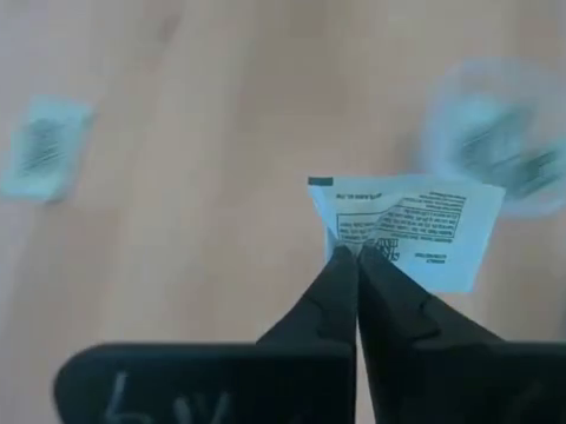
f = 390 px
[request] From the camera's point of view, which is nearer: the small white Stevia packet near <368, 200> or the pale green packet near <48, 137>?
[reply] the small white Stevia packet
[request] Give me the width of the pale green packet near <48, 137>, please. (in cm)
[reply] approx. 3.7 centimetres
